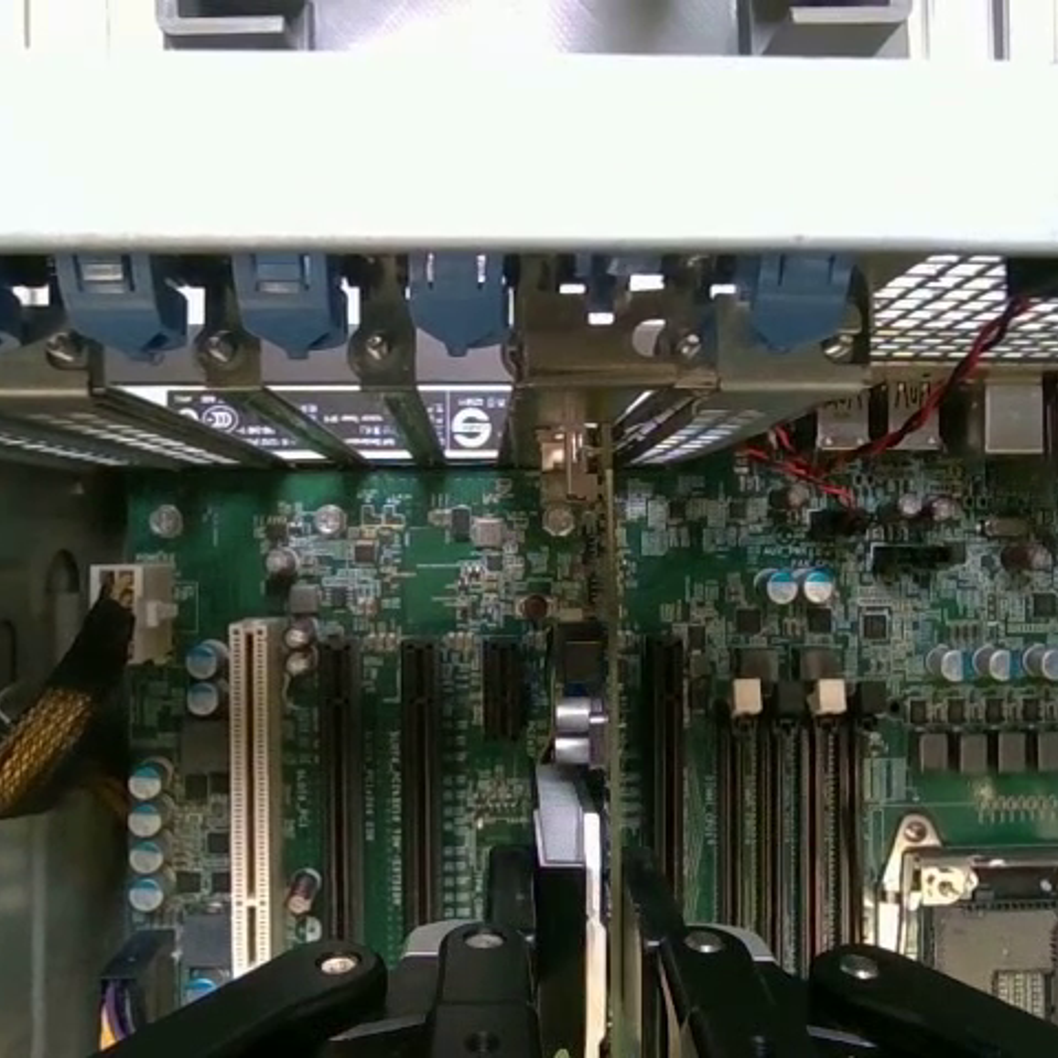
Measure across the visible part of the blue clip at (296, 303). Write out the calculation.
True size ≈ 1.2 cm
Edge pixels: (240, 308), (345, 300)
Size in the image = √((345 - 240)² + (308 - 300)²) = 105 px
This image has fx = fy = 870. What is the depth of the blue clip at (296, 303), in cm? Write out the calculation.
Distance = focal length × true size / size in the image = 870 × 1.2 / 105 = 9.9 cm
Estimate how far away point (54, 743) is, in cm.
15.3
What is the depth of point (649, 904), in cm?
11.0
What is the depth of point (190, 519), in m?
0.22
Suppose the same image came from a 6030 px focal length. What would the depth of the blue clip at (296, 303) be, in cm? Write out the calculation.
Distance = focal length × true size / size in the image = 6030 × 1.2 / 105 = 68.9 cm
